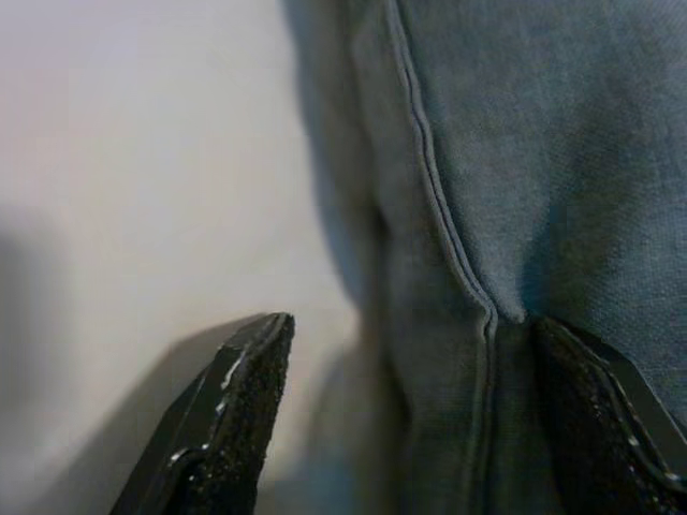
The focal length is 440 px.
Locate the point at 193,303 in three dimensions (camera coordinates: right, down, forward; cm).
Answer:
(-3.8, 1.2, 11.0)

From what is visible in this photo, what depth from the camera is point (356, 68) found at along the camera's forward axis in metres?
0.141

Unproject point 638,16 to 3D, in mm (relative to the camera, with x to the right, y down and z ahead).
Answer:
(70, -57, 104)

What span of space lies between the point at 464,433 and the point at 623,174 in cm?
7.1

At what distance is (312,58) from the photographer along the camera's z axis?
0.172m

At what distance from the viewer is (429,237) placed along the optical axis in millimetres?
113

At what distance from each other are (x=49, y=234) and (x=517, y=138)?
112 millimetres

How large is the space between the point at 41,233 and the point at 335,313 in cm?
8.1

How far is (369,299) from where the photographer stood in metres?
0.149

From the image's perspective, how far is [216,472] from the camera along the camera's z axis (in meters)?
0.071

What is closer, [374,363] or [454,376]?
[454,376]

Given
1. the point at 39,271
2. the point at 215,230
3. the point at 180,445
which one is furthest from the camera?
the point at 215,230

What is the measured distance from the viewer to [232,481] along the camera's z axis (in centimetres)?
7.7

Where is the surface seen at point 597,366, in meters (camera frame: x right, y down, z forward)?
(0.047, 0.020, 0.080)

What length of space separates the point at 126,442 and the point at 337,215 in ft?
0.308

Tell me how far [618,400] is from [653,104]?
0.069m

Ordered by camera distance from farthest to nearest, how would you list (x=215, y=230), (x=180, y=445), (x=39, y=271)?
(x=215, y=230), (x=39, y=271), (x=180, y=445)

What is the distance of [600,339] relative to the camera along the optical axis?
97 millimetres

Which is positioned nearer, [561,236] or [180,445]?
[180,445]

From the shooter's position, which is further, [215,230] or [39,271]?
[215,230]

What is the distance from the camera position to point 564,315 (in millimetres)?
102

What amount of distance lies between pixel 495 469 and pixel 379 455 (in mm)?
40

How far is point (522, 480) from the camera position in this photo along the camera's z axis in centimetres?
9.6
